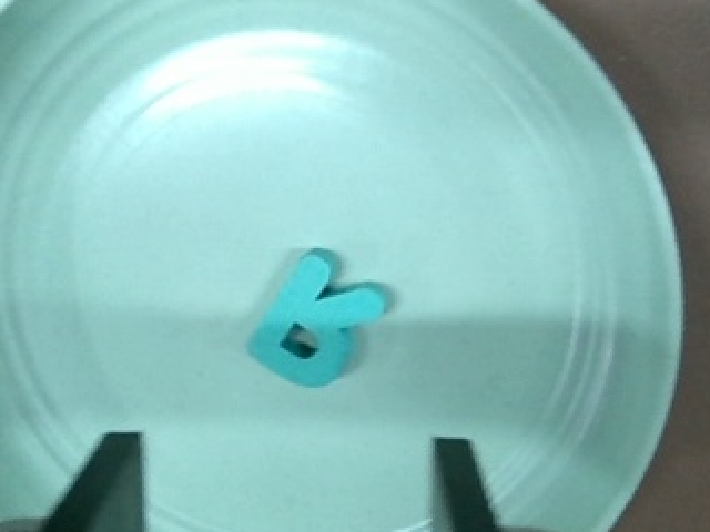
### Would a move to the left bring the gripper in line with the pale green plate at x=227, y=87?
yes

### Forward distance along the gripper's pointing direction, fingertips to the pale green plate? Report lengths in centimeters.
6.8 cm

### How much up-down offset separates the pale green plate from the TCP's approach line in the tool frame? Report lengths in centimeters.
up 8.1 cm

